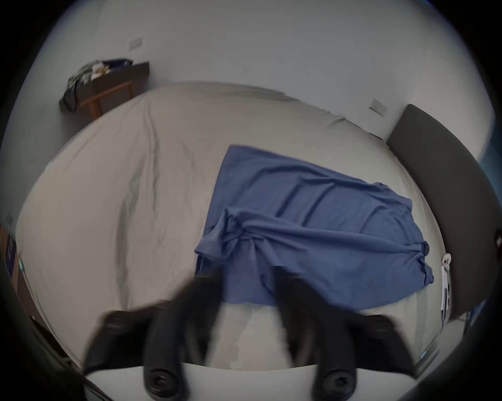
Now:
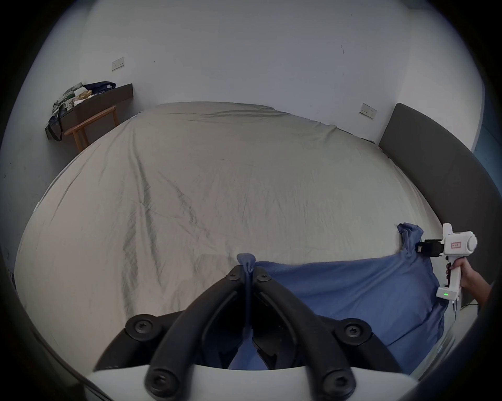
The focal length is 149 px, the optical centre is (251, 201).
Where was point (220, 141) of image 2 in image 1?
[228, 115]
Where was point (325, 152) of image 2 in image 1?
[327, 135]
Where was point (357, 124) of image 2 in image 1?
[366, 118]
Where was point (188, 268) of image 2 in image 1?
[183, 203]
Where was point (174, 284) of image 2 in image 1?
[168, 215]
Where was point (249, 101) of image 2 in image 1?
[261, 85]
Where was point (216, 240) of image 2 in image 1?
[211, 185]
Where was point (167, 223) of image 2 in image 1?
[172, 170]
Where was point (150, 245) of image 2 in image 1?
[154, 185]
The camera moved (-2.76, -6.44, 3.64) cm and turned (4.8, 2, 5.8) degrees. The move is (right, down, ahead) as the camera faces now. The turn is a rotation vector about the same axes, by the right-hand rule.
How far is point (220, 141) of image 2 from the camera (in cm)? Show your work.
Same point in image 1: (228, 115)
Lens distortion: too large to triangulate
Depth ≈ 47.1 cm
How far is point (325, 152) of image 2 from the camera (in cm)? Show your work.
Same point in image 1: (327, 135)
Lens distortion: too large to triangulate
Depth ≈ 55.5 cm
